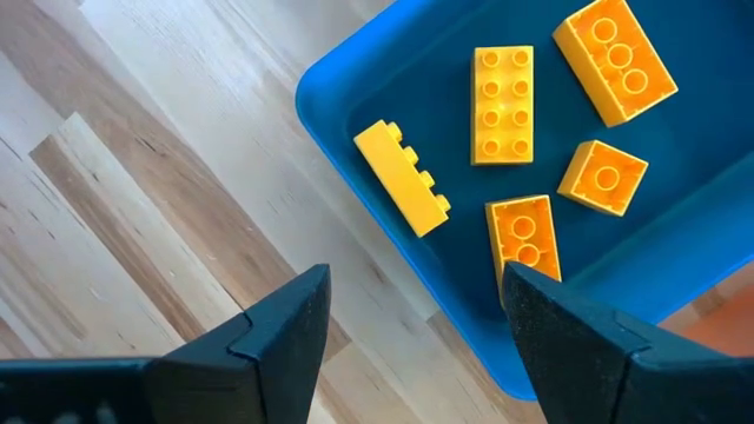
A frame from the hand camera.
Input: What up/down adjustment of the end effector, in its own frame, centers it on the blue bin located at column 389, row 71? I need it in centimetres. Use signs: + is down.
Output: -5.5
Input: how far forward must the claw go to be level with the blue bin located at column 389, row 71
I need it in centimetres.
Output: 14.7
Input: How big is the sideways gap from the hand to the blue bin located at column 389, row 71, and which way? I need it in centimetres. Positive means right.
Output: -0.7
